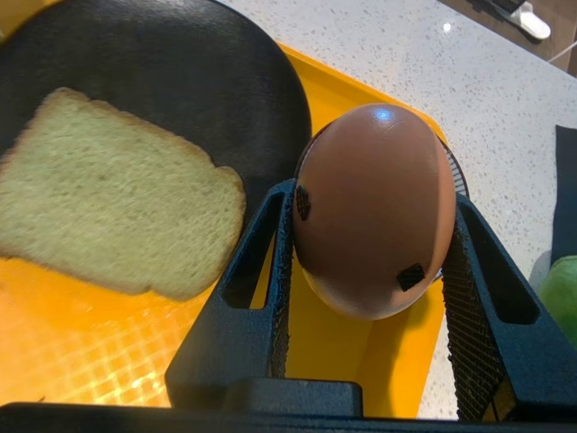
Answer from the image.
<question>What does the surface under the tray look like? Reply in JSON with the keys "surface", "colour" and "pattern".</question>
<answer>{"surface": "countertop", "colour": "whitish grey", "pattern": "speckled"}</answer>
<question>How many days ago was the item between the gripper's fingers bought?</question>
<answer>Can't tell from the photo.</answer>
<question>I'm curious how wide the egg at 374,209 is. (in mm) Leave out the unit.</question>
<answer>39</answer>
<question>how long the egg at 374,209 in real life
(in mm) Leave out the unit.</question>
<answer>55</answer>
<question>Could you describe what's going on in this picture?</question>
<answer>A dark two-fingered gripper is holding a brown egg above a yellow-orange tray. To the left, a slice of bread lies partly on a round black dish or pan. Around the tray is a pale speckled countertop, with something green partly visible at the right edge.</answer>
